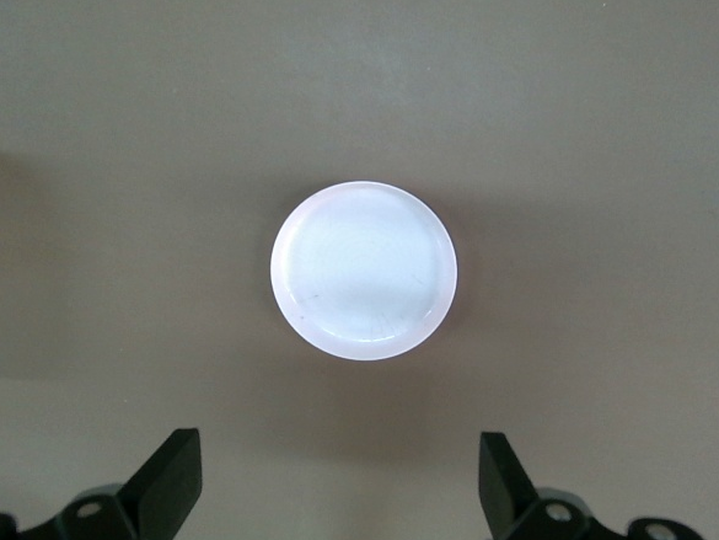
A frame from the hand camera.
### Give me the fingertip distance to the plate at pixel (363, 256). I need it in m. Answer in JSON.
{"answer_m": 0.323}

